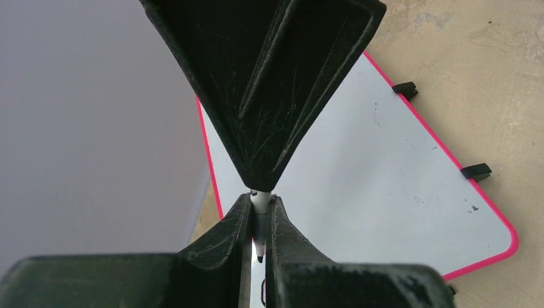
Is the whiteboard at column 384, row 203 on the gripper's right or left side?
From what I can see, right.
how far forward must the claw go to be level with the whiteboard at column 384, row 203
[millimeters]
91 millimeters or so.
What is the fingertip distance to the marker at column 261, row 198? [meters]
That's about 0.023 meters.
